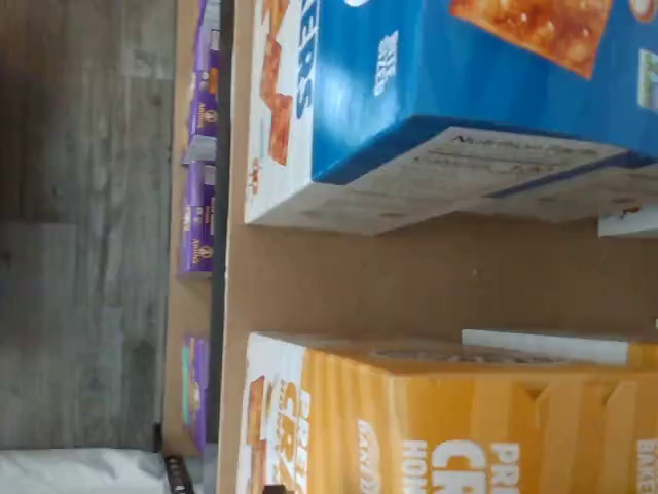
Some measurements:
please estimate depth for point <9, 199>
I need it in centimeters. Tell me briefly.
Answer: Measured from the camera, point <9, 199> is 95.7 centimeters away.
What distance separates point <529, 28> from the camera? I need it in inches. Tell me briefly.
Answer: The estimated depth of point <529, 28> from the camera is 5.1 inches.
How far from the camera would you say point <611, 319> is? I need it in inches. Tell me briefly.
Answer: Looking through the camera, point <611, 319> is about 15.5 inches away.
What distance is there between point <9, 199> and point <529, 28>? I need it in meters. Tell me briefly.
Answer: The Euclidean distance from point <9, 199> to point <529, 28> measures 0.990 meters.
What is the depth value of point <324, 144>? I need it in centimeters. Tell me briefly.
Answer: The z-distance from the camera to point <324, 144> is 19.0 centimeters.
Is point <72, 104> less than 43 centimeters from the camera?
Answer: No.
